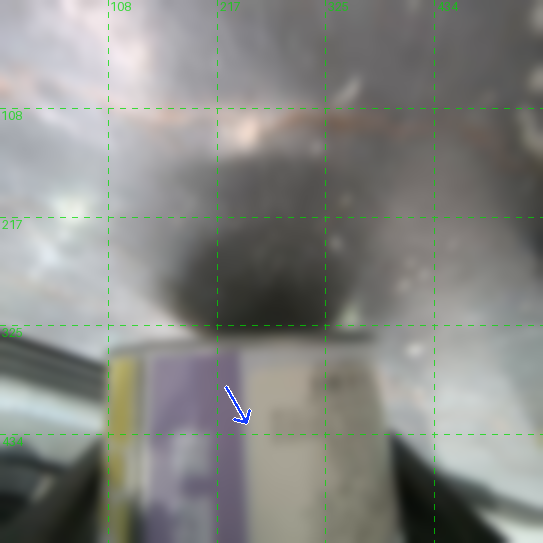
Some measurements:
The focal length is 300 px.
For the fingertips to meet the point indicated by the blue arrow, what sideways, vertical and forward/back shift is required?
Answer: Approximately 1 mm to the left, 38 mm up and 23 mm back.
